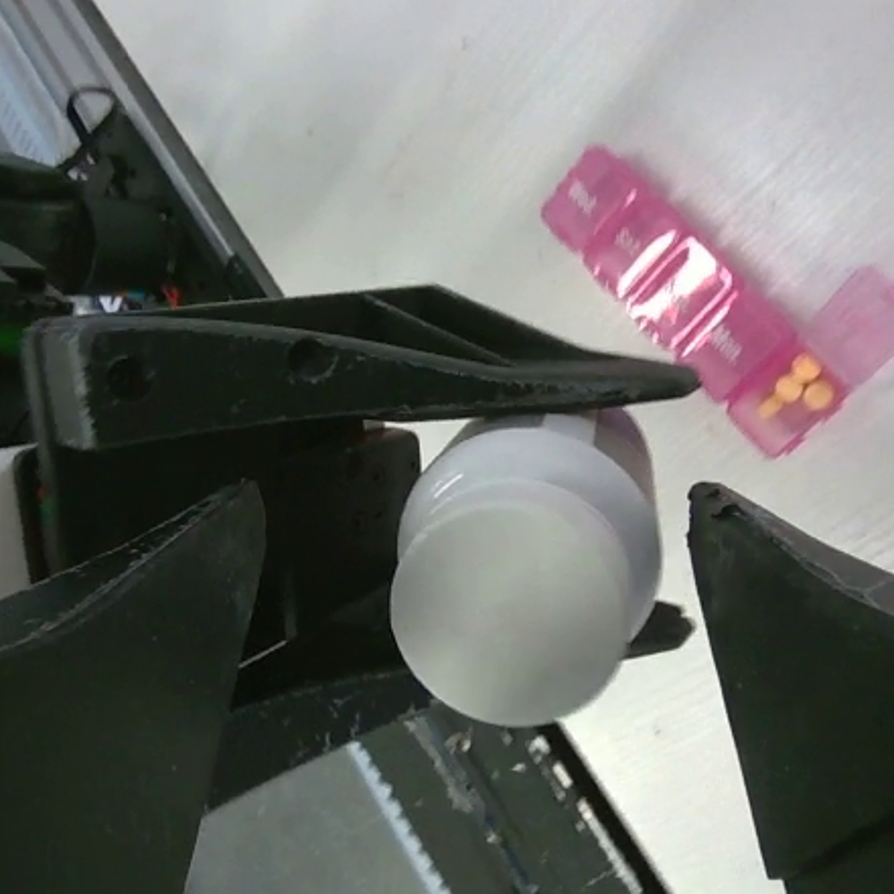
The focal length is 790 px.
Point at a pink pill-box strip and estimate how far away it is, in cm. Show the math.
Position in the image: (672, 276)
Edges: (622, 160), (850, 388)
Size in the image = √((850 − 622)² + (388 − 160)²) = 322 px
Real size ≈ 12.3 cm
Depth = focal length × real size / size in the image = 790 × 12.3 / 322 = 30.2 cm
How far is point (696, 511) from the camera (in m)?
0.15
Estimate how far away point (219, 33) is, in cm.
46.8
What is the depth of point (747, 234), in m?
0.31
